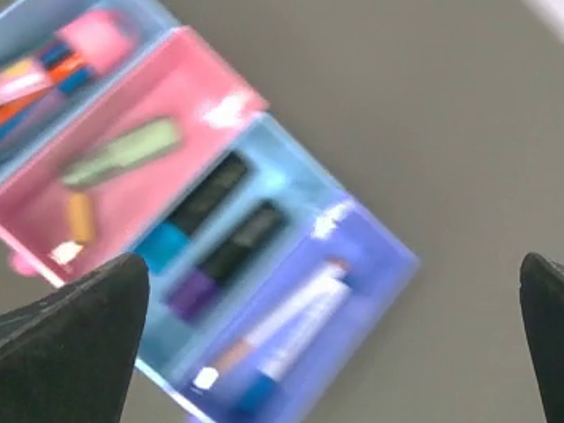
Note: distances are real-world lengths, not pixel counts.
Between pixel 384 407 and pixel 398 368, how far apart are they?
0.03 metres

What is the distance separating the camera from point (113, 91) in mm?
403

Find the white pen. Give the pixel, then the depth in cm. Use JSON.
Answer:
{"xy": [306, 325], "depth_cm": 47.2}

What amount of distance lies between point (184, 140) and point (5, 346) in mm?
385

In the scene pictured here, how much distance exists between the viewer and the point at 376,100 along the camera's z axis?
1.695ft

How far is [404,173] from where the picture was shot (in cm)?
51.6

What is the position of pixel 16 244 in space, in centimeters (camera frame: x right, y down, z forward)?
(-15.0, 1.8, 37.2)

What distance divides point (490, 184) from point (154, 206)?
11.28 inches

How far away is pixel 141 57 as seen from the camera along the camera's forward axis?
40.0 cm

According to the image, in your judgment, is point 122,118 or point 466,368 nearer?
point 122,118

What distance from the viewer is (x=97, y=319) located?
12.2cm

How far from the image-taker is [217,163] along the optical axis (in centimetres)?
47.2

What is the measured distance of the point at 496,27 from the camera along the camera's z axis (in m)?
0.56

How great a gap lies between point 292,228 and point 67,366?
1.239ft

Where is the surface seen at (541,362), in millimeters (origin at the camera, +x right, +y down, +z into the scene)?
(56, 33, 130)

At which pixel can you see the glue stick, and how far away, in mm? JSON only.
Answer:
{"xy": [40, 73], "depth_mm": 410}

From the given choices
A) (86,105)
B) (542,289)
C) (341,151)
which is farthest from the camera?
(341,151)

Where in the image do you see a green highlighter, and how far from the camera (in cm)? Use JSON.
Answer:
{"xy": [121, 154], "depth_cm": 44.6}

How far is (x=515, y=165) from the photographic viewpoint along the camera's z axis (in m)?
0.54

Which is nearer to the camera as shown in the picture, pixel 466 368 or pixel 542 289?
pixel 542 289
